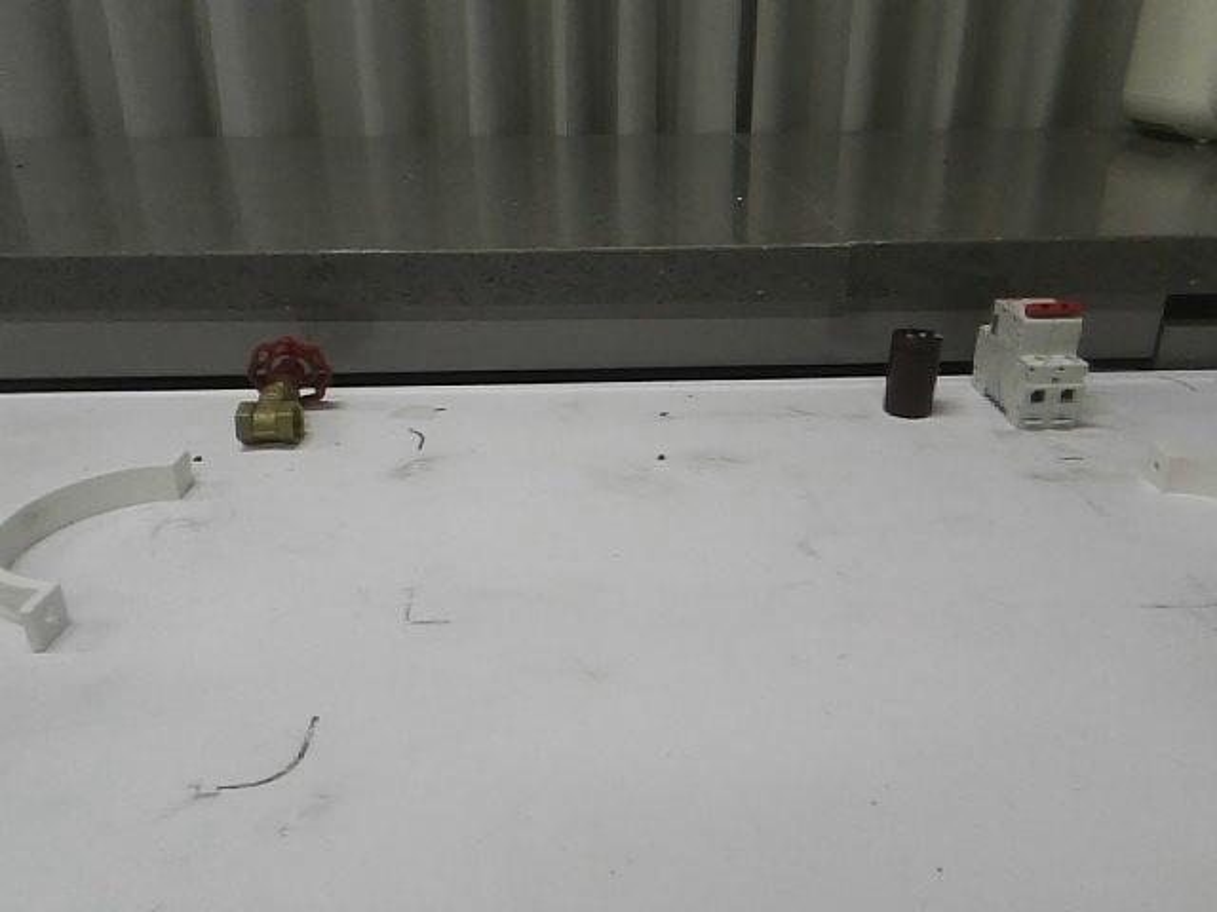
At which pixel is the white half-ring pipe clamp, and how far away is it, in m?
(44, 612), 0.386 m
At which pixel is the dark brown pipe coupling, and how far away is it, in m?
(913, 373), 0.577 m
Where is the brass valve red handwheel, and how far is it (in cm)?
(282, 365), 60.2 cm
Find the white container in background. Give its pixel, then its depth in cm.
(1170, 76), 101.4 cm
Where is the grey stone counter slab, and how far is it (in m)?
(96, 225), 1.288 m
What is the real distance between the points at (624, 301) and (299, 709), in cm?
36.6
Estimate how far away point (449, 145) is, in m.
1.296
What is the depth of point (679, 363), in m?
0.668
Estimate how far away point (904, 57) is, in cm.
125.3
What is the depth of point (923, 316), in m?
0.653
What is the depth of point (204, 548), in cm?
46.5
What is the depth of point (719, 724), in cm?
34.3
